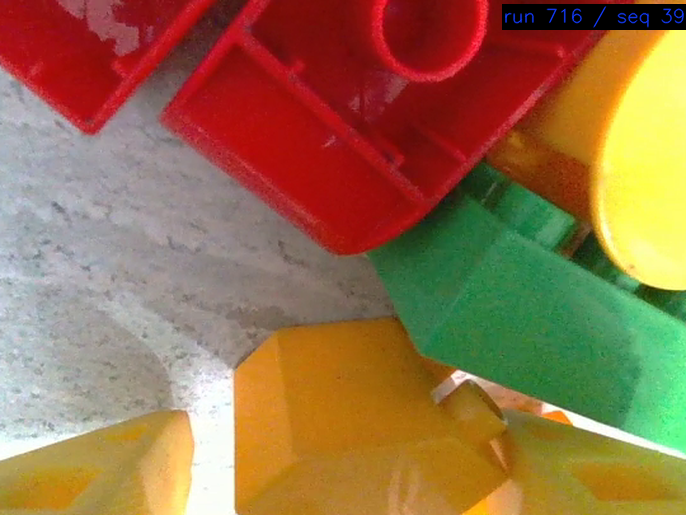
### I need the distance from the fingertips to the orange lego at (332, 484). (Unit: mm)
approx 21mm

